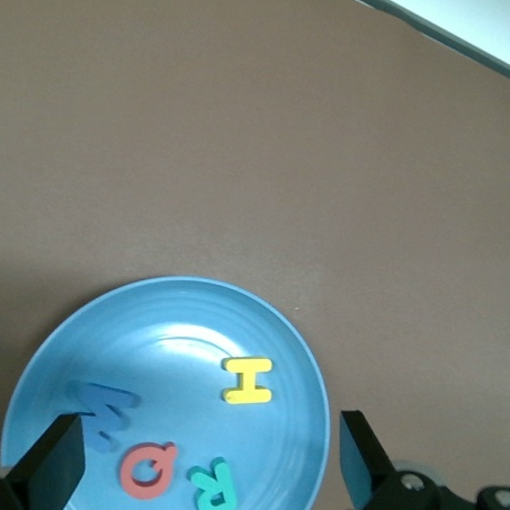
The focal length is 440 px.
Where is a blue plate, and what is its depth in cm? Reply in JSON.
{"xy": [137, 361], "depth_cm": 27.7}
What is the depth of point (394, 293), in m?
0.335
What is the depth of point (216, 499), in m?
0.285
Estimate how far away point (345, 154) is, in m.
0.332
